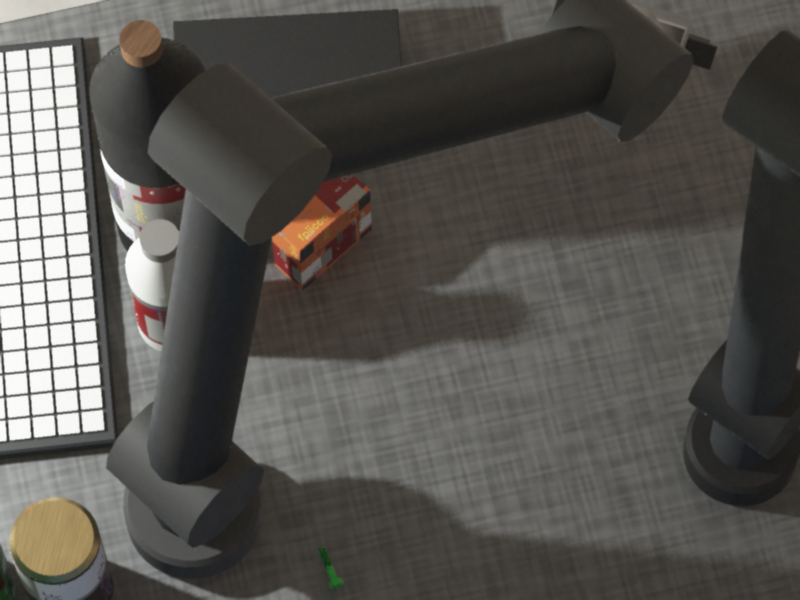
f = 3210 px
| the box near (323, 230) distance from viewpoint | 8.2 feet |
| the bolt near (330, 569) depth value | 8.0 feet |
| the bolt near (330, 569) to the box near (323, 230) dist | 0.9 feet |
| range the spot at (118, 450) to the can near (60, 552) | 0.3 feet |
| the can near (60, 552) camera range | 7.7 feet |
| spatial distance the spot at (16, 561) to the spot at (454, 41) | 2.0 feet |
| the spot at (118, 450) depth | 7.8 feet |
